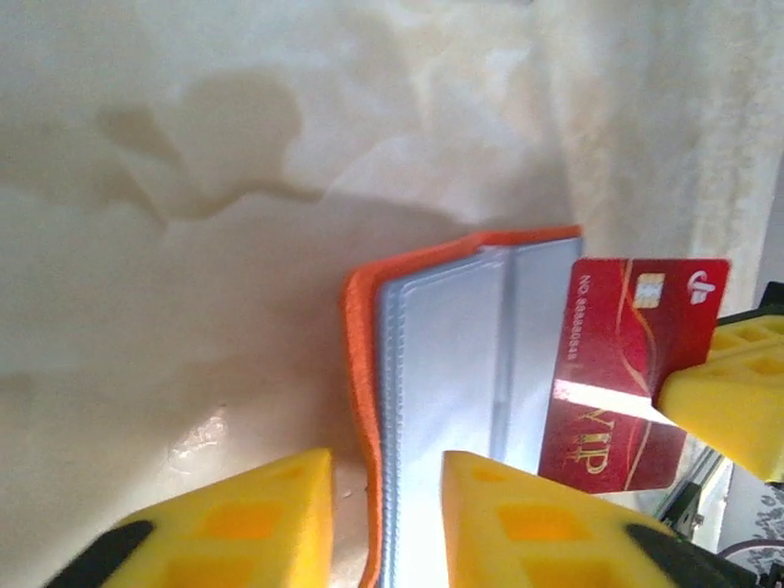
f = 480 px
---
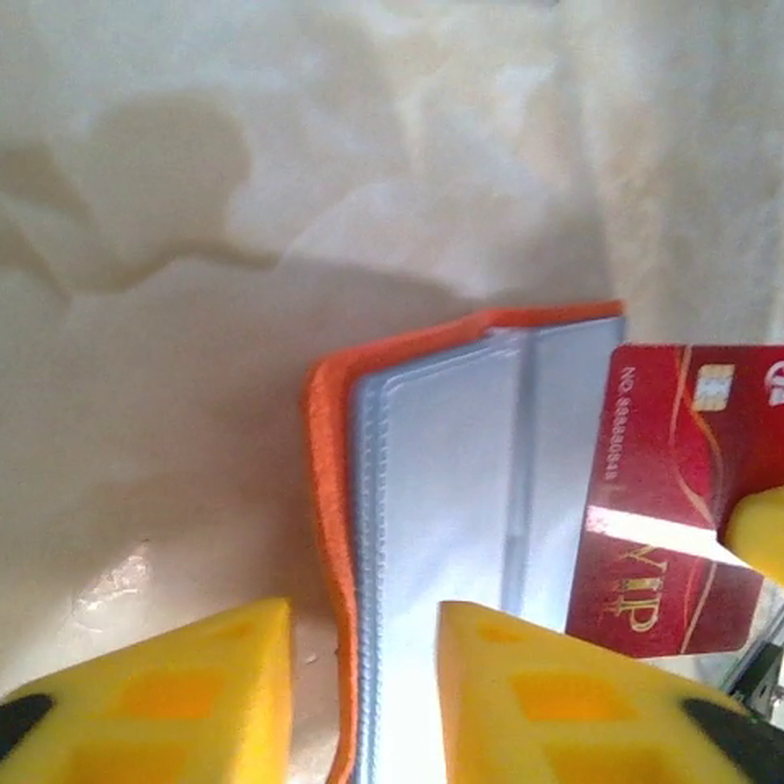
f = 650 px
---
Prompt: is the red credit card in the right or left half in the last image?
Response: right

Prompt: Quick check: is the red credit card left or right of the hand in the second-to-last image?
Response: right

